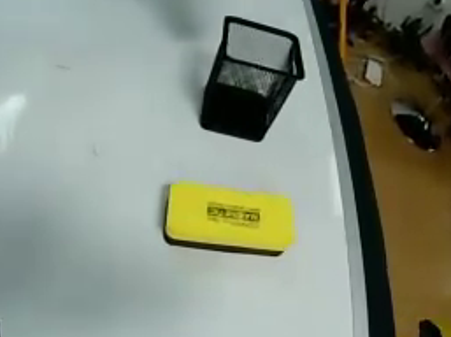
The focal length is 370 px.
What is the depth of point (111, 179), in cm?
32.6
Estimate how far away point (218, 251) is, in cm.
31.0
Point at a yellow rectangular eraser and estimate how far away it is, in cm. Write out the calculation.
Pixel: (206, 216)
Opposite edges: (168, 211), (293, 228)
Size in the image = √((293 − 168)² + (228 − 211)²) = 126 px
Actual size ≈ 10.7 cm
Depth = focal length × actual size / size in the image = 370 × 10.7 / 126 = 31.4 cm
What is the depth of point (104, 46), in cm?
42.9
